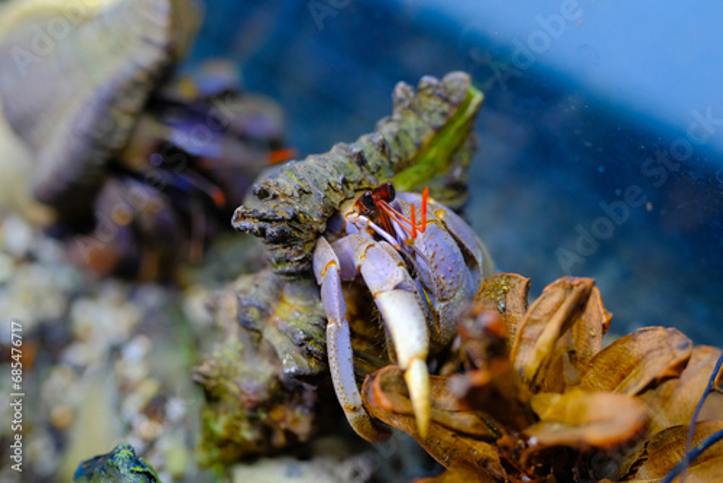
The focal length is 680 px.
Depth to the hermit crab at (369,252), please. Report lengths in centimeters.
11.8 centimeters

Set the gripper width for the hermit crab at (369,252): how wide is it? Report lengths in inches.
1.8 inches

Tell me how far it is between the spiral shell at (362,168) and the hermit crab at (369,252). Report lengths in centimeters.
2.1 centimeters

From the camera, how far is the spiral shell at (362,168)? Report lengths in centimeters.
13.1 centimeters

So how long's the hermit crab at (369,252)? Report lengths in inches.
3.0 inches

